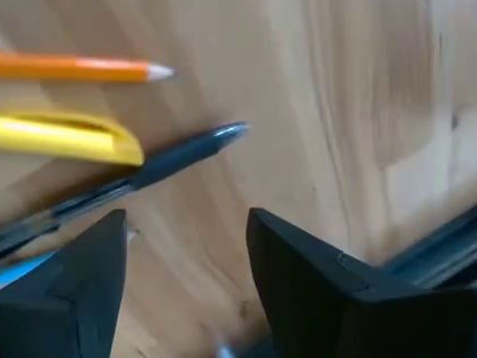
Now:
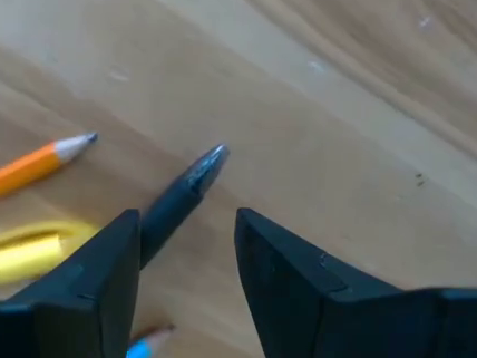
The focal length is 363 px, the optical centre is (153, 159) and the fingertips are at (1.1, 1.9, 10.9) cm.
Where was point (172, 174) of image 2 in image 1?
[201, 124]
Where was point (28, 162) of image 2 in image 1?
[118, 65]
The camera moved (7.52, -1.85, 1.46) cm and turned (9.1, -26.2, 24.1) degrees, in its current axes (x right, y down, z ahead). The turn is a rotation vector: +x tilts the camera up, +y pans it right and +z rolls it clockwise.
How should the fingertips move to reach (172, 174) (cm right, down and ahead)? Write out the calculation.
In image 1: (201, 124)
Lens distortion: small
With the camera's turn undone = (201, 124) rotated by (-9.1, 26.2, -24.1) degrees = (378, 122)
Disparity in x = 378 - 172 = 206 px
Pixels from centre = 378 - 153 = 225 px
Depth = (focal length * move right - pixels from centre * move ahead) / disparity = (363 * 7.52 - 225 * 1.46) / 206 = (2729.76 - 328.5) / 206 = 2401.26 / 206 = 11.7 cm
Right of the camera = (x - centre x) * depth / focal length = (172 - 153) * 11.7 / 363 = 0.6 cm
Down from the camera = (y - centre y) * depth / focal length = (174 - 159) * 11.7 / 363 = 0.5 cm
From the fingertips = (right, down, depth) - fingertips = (0.6, 0.5, 11.7) - (1.1, 1.9, 10.9) = (-0.5, -1.4, 0.8) cm
Is that point where the fingertips would close? maybe
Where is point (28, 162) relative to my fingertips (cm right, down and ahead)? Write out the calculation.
In image 1: (118, 65)
Lens distortion: small
With the camera's turn undone = (118, 65) rotated by (-9.1, 26.2, -24.1) degrees = (259, 109)
Disparity in x = 259 - 28 = 231 px
Pixels from centre = 259 - 153 = 106 px
Depth = (focal length * move right - pixels from centre * move ahead) / disparity = (363 * 7.52 - 106 * 1.46) / 231 = (2729.76 - 154.76) / 231 = 2575 / 231 = 11.1 cm
Right of the camera = (x - centre x) * depth / focal length = (28 - 153) * 11.1 / 363 = -3.8 cm
Down from the camera = (y - centre y) * depth / focal length = (162 - 159) * 11.1 / 363 = 0.1 cm
From the fingertips = (right, down, depth) - fingertips = (-3.8, 0.1, 11.1) - (1.1, 1.9, 10.9) = (-4.9, -1.8, 0.2) cm
Is that point where the fingertips would close? maybe
